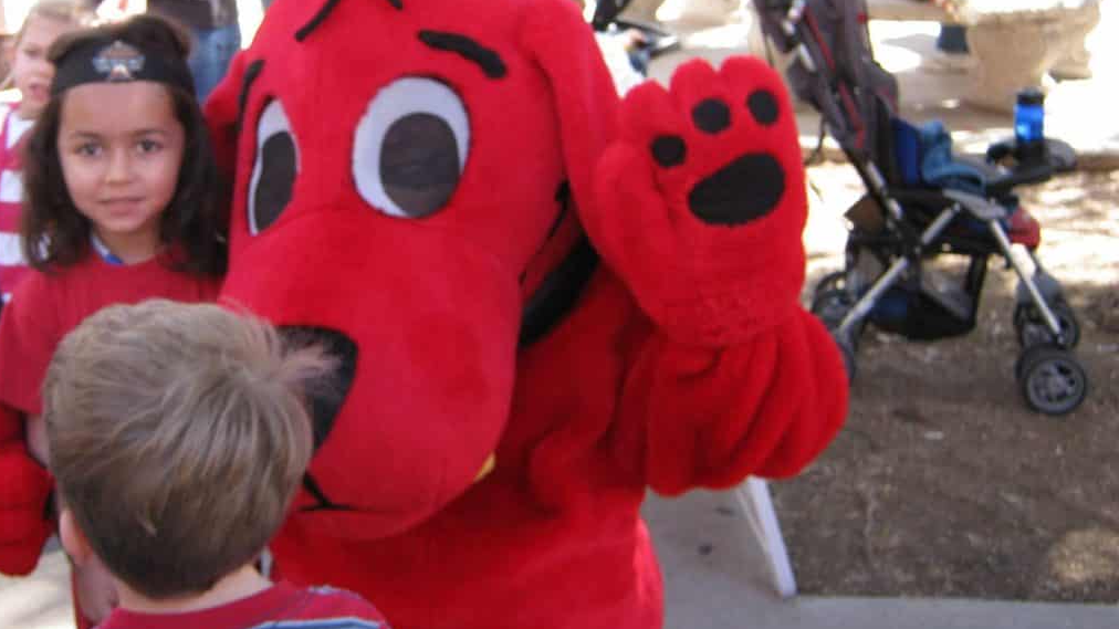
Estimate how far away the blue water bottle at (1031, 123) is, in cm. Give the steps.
Opposite edges: (1028, 90), (1029, 157)
Physical span ≈ 18.8 cm
Span in the image = √((1029 − 1028)² + (157 − 90)²) = 67 px
Focal length ≈ 1750 px
Distance from the camera = focal length × physical span ÷ span in the image = 1750 × 18.8 ÷ 67 = 491.0 cm
